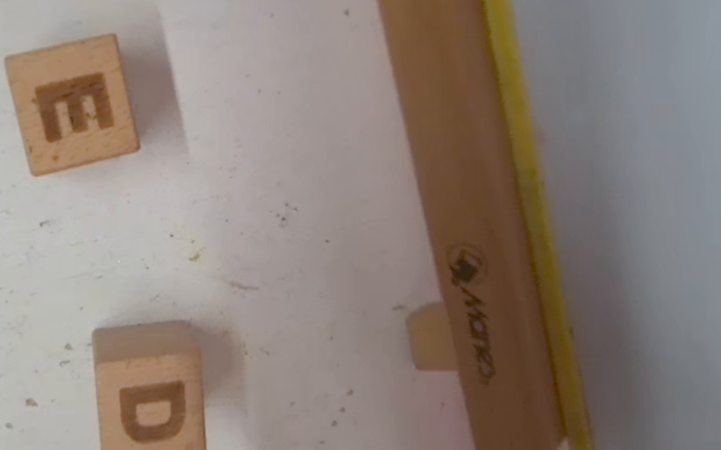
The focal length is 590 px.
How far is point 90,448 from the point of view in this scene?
177 mm

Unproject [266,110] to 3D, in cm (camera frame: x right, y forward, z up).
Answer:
(-3.2, 19.3, 3.5)

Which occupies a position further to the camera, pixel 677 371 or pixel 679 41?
pixel 677 371

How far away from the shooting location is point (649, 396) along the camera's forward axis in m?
0.180

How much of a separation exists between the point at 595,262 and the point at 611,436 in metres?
0.047

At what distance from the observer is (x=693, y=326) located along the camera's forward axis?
169 mm

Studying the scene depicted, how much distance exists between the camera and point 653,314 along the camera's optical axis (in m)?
0.173

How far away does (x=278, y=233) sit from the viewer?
199mm

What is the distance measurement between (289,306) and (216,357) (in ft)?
0.097

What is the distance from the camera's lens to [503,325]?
0.169 metres

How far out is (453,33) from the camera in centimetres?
16.0

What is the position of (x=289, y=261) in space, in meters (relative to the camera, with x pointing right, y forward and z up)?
(-0.026, 0.202, -0.012)

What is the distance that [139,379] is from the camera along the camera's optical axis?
0.504 feet

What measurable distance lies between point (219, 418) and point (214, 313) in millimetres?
34

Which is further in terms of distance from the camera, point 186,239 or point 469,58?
point 186,239

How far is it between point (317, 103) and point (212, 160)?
40 mm

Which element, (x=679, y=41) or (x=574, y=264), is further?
(x=574, y=264)

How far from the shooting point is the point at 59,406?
0.171 metres

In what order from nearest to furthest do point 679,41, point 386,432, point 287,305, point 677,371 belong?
point 679,41
point 677,371
point 287,305
point 386,432

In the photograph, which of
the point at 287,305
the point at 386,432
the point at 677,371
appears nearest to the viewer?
the point at 677,371

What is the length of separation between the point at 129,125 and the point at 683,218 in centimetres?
13.2

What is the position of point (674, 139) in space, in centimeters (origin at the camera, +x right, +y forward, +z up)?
(6.4, 15.8, 1.8)

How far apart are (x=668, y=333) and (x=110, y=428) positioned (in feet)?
0.464
